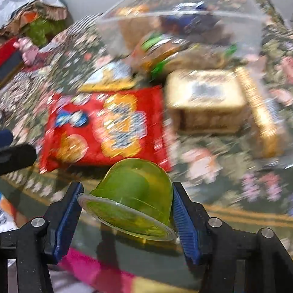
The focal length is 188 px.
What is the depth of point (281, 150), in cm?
11.7
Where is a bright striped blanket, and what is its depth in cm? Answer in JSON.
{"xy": [112, 273], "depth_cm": 11.8}
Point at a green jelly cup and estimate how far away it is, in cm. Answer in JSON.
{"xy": [133, 197], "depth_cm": 8.5}
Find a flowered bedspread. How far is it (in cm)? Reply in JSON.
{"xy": [281, 188], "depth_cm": 11.1}
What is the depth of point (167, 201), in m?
0.094
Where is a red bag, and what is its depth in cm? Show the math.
Position in the image: (106, 130)
Edge pixels: (46, 130), (162, 128)
Span in the image = sqrt((162 - 46)^2 + (130 - 128)^2) = 116 px
True span ≈ 11.1 cm
Depth = focal length * true span / span in the image = 188 * 11.1 / 116 = 18.0 cm
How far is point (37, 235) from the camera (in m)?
0.065
